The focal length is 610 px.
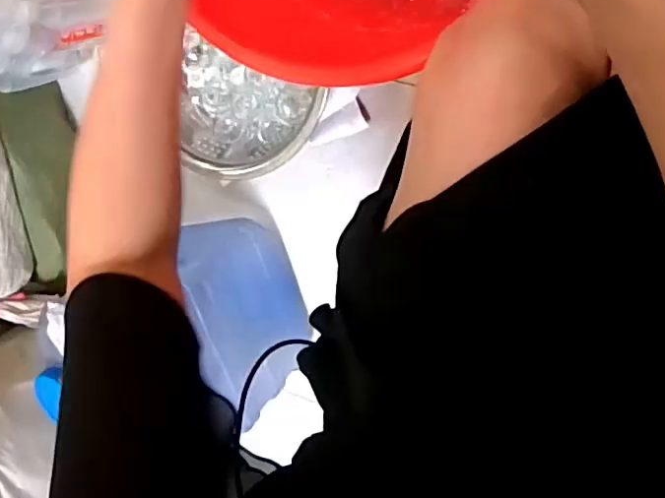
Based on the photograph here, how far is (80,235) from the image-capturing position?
1.129 feet

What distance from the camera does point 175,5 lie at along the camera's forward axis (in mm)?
333

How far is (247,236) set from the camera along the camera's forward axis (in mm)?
893

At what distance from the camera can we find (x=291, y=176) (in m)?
0.880

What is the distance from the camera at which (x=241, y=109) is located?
78.6 cm

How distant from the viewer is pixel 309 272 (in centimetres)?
91.9
